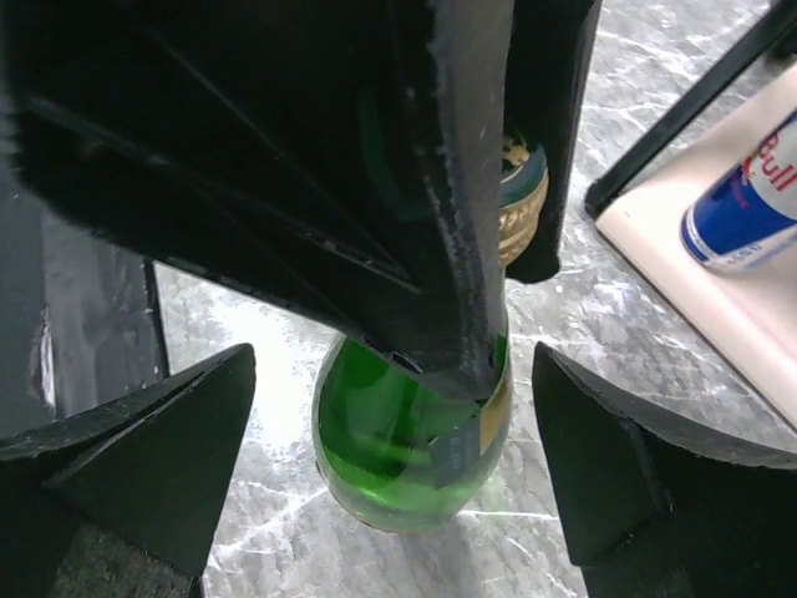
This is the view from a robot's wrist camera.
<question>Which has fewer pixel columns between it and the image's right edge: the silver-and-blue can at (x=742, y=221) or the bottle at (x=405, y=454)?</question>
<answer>the silver-and-blue can</answer>
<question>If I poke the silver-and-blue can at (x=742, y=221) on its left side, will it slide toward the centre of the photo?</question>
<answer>no</answer>
